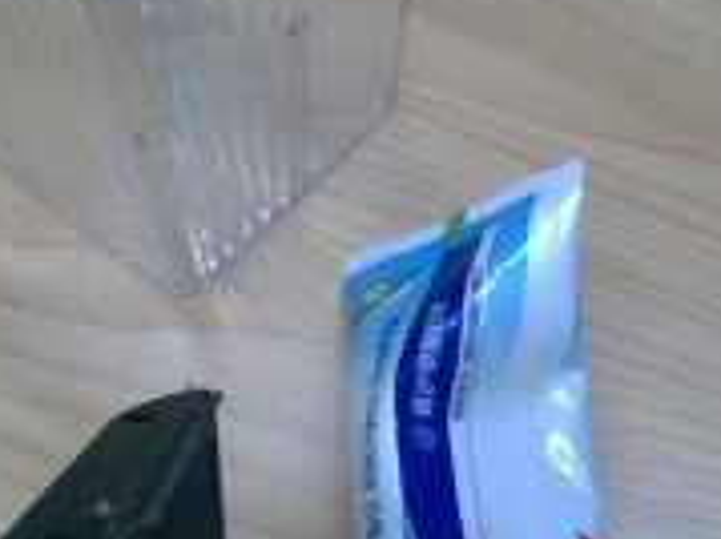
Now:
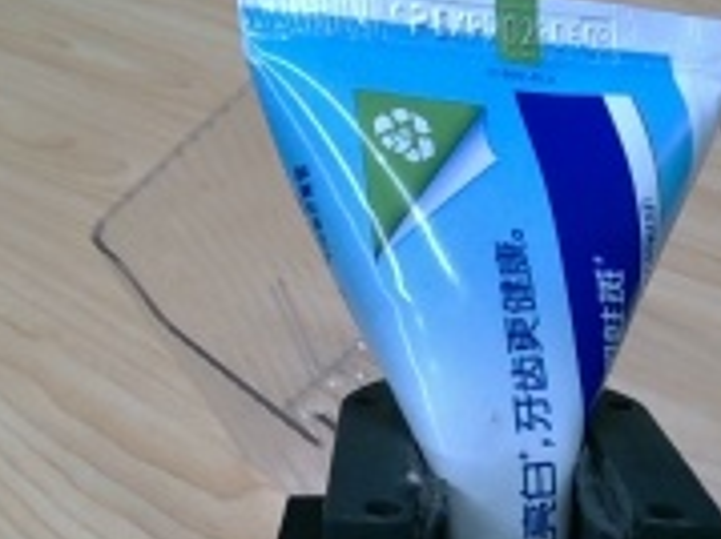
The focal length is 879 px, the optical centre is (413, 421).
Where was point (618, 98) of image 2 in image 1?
moved
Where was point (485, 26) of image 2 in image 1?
moved
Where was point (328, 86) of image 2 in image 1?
moved
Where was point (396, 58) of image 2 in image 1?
moved
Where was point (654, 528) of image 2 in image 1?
on the gripper
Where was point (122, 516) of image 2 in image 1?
out of view
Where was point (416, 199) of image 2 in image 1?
moved
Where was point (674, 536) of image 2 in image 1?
on the gripper
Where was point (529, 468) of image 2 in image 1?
moved
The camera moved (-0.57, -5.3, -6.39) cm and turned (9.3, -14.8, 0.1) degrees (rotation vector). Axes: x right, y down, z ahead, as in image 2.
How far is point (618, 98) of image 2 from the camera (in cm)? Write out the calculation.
In image 1: it moved, so can't triangulate
Depth by eye ~ 9.0 cm
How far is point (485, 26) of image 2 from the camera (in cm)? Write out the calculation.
In image 1: it moved, so can't triangulate
Depth by eye ~ 9.1 cm
